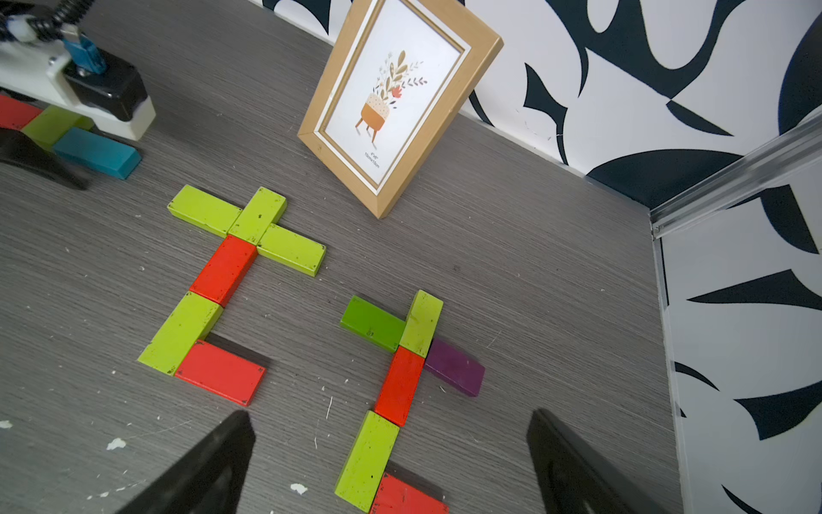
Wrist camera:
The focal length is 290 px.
Q: Who is nearer to the camera, the lime green rectangular block at pixel (198, 207) or the red block at pixel (212, 368)?
A: red block
Q: 2.3 inches wide hole, the lime green rectangular block at pixel (198, 207) pass or not
(Y/N)
A: Y
Q: How long is the lime green rectangular block at pixel (198, 207) from one end to the other? (Unit: inches)
A: 2.4
Q: I'm curious how long the red block at pixel (212, 368) is. (Unit: inches)
A: 2.4
Q: Depth of the purple block at pixel (449, 363) from the viewer? (Unit: inches)
A: 11.0
Q: How long is the purple block at pixel (449, 363), as best you can tell? (Unit: inches)
A: 2.3
